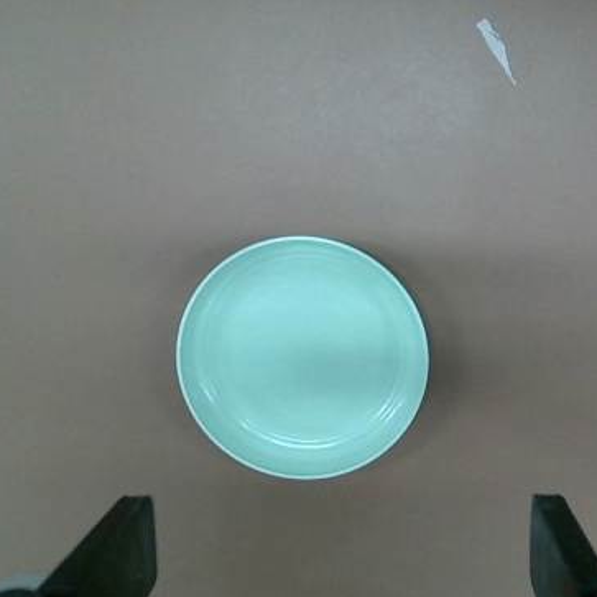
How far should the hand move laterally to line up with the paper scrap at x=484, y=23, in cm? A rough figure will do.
Right by 9 cm.
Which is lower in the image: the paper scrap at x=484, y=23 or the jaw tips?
The jaw tips.
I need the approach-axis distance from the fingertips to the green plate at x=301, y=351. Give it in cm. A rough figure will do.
35 cm.
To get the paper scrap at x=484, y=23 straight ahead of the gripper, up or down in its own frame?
Up.
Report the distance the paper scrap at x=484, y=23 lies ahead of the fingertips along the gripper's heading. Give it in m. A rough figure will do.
0.34 m.
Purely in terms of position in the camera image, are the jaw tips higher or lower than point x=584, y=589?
Higher.
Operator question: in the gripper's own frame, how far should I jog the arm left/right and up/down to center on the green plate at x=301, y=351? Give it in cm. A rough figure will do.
Left by 6 cm, then down by 4 cm.
